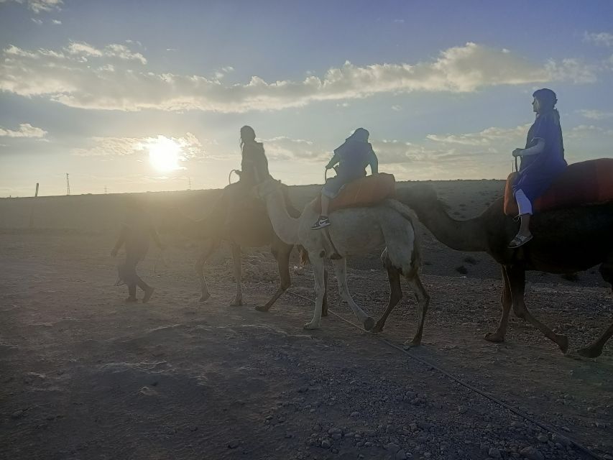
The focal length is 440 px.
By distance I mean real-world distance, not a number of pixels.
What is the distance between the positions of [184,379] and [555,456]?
360 cm

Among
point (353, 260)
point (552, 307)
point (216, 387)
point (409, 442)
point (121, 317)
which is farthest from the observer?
point (353, 260)

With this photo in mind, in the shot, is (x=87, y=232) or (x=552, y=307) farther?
(x=87, y=232)

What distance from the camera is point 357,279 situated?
12.6 metres

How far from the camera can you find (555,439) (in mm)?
3709

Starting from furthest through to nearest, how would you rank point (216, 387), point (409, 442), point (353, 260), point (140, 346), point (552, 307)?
point (353, 260) → point (552, 307) → point (140, 346) → point (216, 387) → point (409, 442)

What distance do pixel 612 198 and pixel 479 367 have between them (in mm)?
2725

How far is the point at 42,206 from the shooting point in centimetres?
6369

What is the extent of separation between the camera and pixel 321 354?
5.82m

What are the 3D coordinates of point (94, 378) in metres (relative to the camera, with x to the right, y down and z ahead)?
(-2.35, 1.65, 4.86)

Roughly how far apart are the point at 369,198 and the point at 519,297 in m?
2.63

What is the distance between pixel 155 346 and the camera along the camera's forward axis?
19.3ft

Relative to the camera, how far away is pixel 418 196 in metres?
7.15

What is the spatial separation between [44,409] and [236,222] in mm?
5346

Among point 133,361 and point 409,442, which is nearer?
point 409,442

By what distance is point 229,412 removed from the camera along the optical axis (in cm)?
420

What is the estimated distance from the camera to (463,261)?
24688 mm

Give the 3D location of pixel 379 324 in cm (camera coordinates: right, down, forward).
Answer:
(118, 154, 714)

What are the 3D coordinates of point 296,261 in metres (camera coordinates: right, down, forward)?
(-0.47, 1.48, 20.31)

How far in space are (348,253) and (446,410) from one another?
3.40 meters

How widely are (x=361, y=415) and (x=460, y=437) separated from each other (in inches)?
35.1

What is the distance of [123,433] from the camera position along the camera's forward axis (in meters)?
3.86

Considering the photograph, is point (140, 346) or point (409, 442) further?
point (140, 346)
